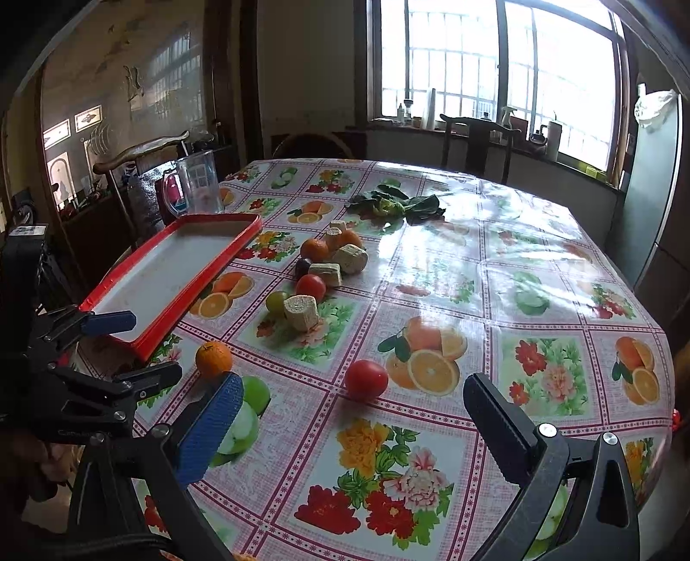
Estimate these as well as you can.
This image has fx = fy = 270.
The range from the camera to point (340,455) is 0.163 m.
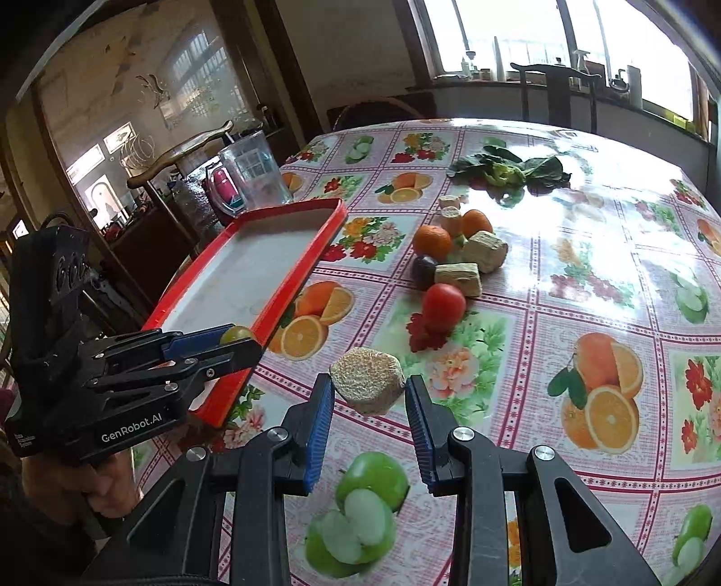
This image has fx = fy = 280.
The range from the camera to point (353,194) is 0.405 m.
